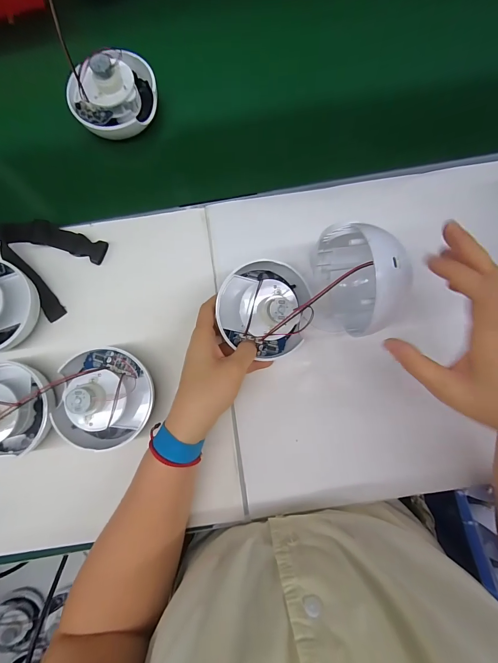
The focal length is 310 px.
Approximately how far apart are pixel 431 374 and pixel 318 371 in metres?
0.15

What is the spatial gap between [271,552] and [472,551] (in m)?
0.42

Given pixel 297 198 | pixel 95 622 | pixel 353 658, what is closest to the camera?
pixel 353 658

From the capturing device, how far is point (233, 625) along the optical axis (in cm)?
20.6

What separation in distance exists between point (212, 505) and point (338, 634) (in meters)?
0.19

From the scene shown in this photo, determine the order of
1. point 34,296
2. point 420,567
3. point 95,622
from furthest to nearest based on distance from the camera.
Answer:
point 34,296 > point 95,622 > point 420,567

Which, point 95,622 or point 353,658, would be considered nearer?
point 353,658

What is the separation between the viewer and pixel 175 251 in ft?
1.28

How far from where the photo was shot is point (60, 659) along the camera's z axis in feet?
0.83

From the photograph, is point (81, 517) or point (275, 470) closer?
point (275, 470)

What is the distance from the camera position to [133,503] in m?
0.29

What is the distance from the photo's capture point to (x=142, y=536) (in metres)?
0.28

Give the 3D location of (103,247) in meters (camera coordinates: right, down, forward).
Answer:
(-0.182, -0.105, 0.383)

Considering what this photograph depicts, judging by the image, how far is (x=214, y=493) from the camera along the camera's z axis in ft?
1.16

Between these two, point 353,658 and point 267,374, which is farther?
point 267,374

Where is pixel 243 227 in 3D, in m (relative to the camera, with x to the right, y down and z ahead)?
(-0.008, -0.133, 0.395)

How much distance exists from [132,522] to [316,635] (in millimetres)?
176

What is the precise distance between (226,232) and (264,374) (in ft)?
0.61

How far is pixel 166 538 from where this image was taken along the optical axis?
0.941ft

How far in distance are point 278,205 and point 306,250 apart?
7.2 centimetres

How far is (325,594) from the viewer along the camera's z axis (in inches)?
8.22

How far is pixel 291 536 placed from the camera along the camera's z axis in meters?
0.26

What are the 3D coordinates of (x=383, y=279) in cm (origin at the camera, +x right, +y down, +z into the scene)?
(11.1, -4.3, 25.4)
